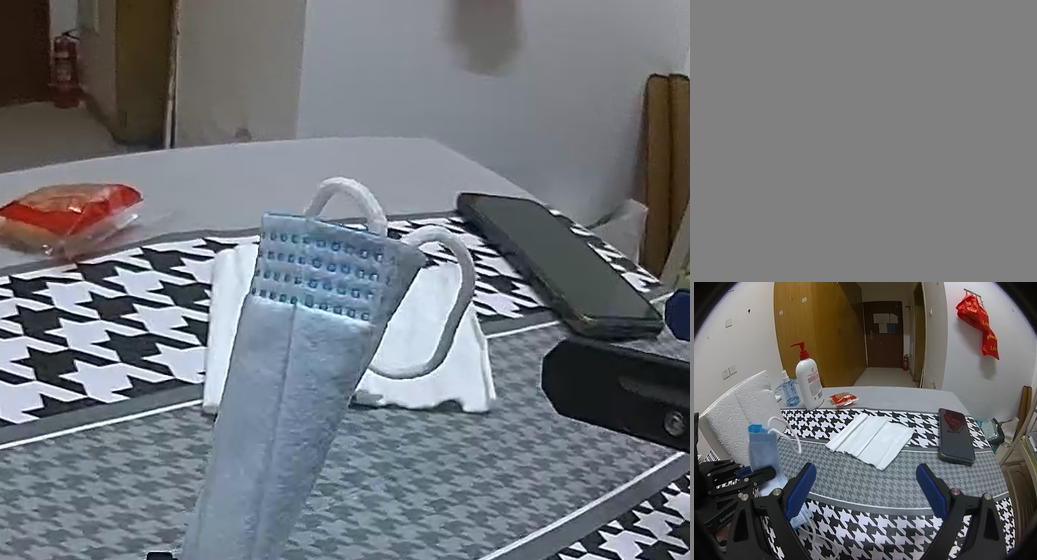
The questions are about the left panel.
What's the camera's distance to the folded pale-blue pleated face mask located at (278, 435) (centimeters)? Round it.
8 centimeters
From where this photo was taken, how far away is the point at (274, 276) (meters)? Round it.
0.09 meters
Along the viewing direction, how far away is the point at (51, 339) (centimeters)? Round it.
25 centimeters
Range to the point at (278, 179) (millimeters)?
444 millimeters
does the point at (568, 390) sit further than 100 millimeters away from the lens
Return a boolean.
true
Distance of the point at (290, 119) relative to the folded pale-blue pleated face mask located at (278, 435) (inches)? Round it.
54 inches
